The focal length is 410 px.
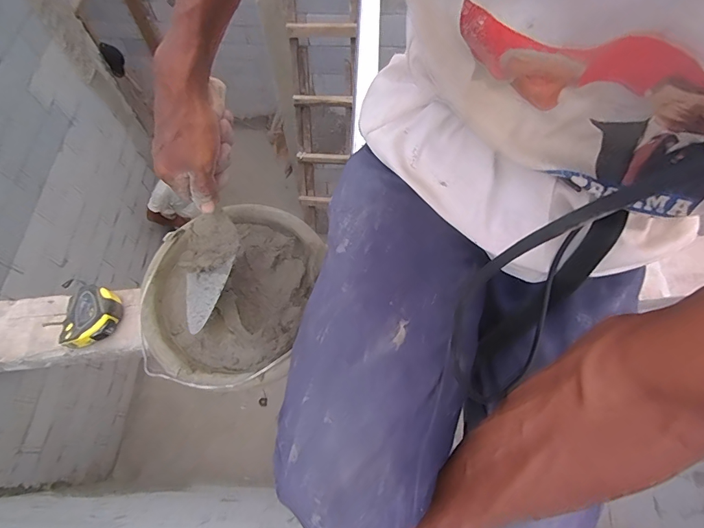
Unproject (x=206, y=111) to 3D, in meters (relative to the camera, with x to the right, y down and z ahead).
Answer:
(-0.142, -0.149, 0.396)

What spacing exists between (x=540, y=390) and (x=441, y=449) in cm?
8.5

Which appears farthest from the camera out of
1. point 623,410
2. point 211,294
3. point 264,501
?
point 264,501

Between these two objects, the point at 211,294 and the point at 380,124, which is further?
the point at 211,294

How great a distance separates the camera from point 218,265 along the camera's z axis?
48.4 cm

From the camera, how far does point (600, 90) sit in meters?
0.258

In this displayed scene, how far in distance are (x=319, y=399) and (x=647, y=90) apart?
0.947 feet

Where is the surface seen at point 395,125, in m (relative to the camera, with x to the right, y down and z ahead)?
(0.043, -0.137, 0.401)

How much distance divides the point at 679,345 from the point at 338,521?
232 mm

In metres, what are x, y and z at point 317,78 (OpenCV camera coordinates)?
(-0.202, -1.101, 2.416)

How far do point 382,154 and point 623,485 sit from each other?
0.317 metres

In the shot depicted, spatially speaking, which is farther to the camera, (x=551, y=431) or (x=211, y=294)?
(x=211, y=294)

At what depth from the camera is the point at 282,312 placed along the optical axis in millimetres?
548

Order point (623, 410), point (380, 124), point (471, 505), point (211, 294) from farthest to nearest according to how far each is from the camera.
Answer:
point (211, 294), point (380, 124), point (471, 505), point (623, 410)

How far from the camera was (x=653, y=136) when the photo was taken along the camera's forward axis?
27.7cm

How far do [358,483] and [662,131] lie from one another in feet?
1.013

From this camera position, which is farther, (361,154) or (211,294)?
(211,294)

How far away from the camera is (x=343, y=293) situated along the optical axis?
0.341m

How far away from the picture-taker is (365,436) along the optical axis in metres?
0.283

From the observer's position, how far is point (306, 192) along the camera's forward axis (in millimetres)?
2895

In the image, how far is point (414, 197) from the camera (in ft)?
1.278

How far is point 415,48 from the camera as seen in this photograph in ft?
1.092

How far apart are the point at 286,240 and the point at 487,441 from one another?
365 millimetres
